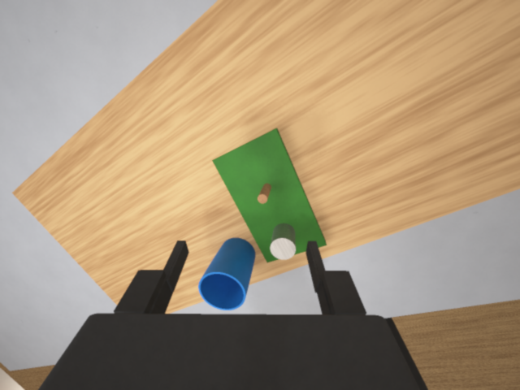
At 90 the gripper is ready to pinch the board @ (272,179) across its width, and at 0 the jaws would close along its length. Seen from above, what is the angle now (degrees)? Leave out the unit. 64
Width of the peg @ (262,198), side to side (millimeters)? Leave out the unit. 8
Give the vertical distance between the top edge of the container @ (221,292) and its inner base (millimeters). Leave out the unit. 53
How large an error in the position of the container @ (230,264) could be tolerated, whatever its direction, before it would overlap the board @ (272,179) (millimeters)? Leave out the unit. 11
